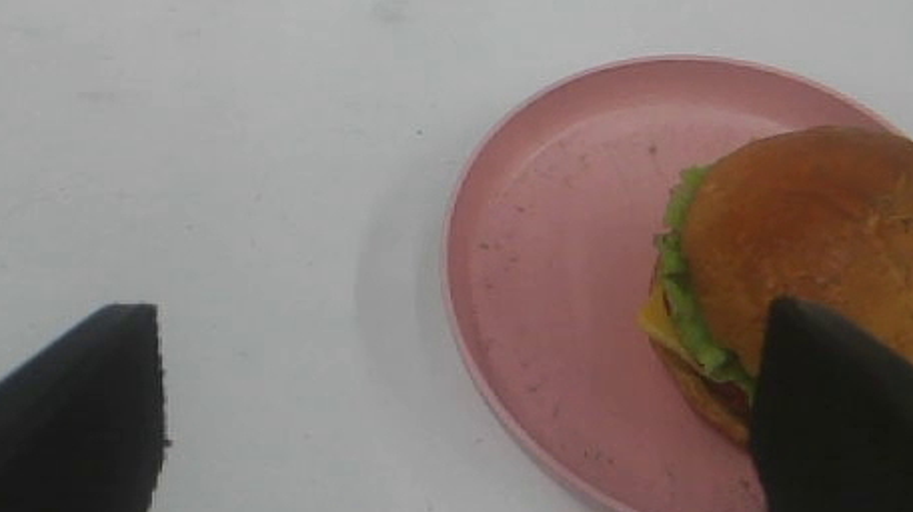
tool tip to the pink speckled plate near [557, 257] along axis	10.0 in
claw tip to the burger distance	8.4 in
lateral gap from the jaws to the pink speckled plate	1.8 in right
